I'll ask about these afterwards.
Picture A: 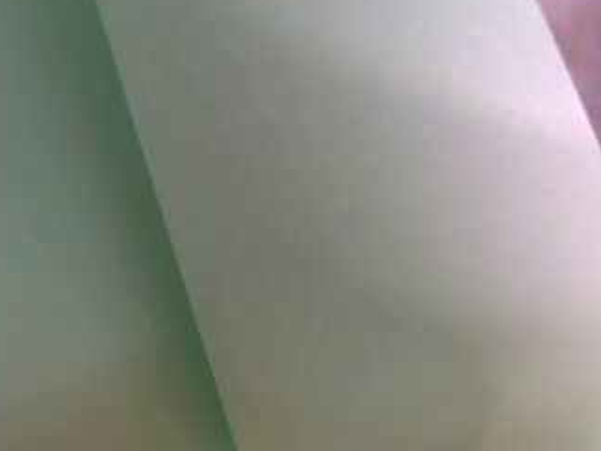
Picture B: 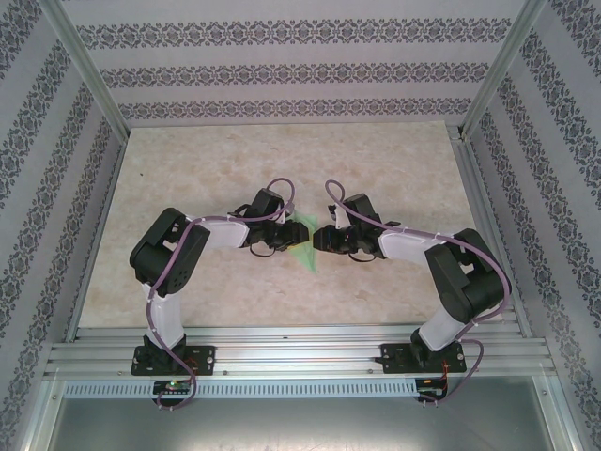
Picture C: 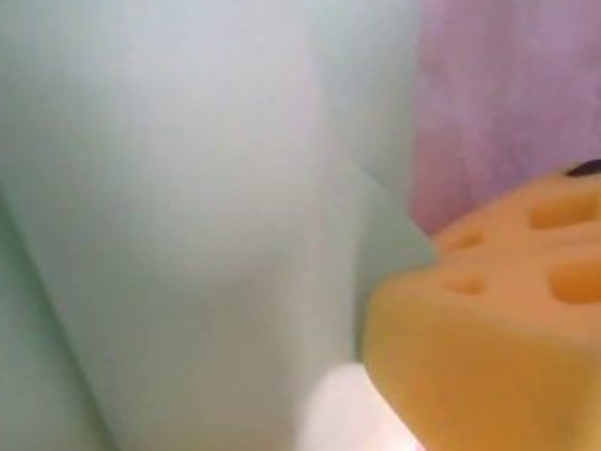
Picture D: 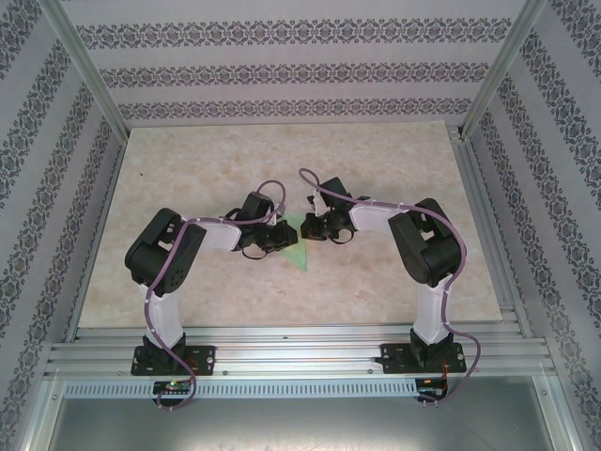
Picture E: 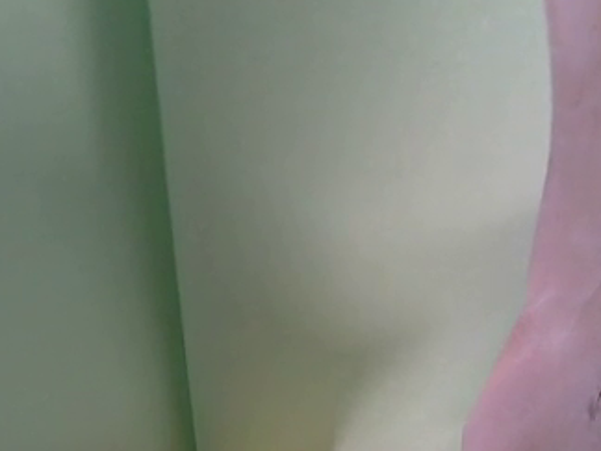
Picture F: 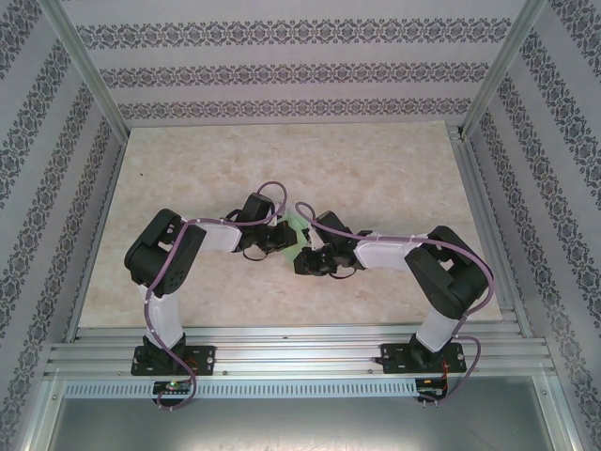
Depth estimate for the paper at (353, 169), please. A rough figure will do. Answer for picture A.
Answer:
~8 cm
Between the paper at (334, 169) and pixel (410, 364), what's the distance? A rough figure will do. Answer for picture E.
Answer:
~3 cm
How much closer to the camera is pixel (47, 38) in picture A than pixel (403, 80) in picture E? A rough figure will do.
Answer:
2 cm
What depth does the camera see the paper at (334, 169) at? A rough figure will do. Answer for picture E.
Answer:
~9 cm
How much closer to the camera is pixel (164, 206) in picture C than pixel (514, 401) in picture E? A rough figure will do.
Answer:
6 cm
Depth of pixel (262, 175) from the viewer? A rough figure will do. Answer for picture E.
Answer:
~8 cm
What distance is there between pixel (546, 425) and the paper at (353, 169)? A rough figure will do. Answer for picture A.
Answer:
~4 cm
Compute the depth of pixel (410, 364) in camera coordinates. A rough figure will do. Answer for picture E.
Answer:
~11 cm
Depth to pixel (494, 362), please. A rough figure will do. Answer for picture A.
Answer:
~9 cm
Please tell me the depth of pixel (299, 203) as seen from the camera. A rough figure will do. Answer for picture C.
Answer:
~9 cm
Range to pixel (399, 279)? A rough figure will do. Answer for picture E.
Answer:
~10 cm
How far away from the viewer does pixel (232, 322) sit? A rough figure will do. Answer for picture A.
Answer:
~8 cm
